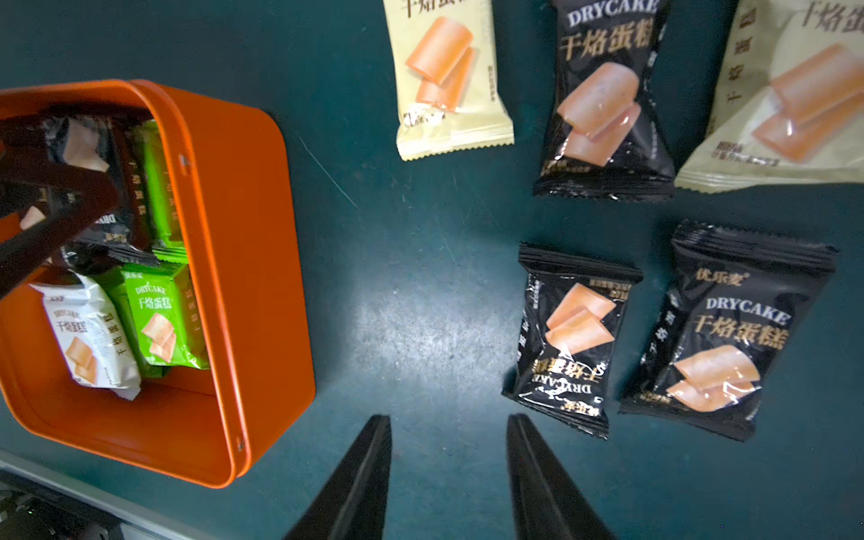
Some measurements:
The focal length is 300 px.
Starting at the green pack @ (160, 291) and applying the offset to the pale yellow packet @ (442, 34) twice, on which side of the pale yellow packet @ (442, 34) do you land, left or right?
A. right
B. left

A

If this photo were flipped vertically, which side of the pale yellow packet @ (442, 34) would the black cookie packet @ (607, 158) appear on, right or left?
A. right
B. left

A

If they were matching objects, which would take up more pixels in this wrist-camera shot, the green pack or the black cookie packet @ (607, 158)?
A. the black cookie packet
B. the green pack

A

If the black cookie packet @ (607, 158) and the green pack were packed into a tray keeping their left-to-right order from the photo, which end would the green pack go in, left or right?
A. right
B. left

B

